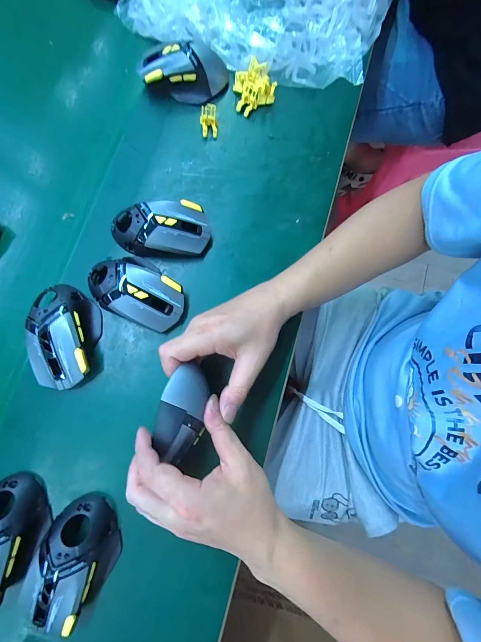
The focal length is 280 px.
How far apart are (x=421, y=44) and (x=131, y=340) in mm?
784

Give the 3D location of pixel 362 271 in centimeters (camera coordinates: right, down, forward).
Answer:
(14.2, -5.7, 33.0)

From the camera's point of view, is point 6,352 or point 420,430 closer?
point 420,430

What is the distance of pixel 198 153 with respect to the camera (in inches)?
15.32

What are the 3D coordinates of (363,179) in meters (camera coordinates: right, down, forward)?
(0.399, -0.460, 0.925)

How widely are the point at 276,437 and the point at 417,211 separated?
13.92 inches

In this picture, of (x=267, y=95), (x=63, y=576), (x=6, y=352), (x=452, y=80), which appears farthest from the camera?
(x=452, y=80)

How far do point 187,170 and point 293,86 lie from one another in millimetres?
205

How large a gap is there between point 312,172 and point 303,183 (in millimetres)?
20

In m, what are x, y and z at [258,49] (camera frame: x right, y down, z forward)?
(0.025, -0.381, 0.399)

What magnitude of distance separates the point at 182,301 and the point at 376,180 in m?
0.813

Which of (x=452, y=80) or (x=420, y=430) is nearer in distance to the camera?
(x=420, y=430)

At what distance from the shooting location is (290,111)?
1.354ft

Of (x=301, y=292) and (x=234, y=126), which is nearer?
(x=301, y=292)

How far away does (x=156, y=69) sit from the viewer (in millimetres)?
375

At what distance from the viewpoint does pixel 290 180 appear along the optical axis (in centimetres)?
39.1

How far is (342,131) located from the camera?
0.399 meters

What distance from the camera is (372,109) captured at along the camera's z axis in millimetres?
584

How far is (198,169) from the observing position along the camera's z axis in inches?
15.21

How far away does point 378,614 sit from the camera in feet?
0.801

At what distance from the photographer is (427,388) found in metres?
0.276

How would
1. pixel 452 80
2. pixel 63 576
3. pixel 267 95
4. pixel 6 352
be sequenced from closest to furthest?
pixel 63 576 → pixel 6 352 → pixel 267 95 → pixel 452 80

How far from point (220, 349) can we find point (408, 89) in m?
0.670
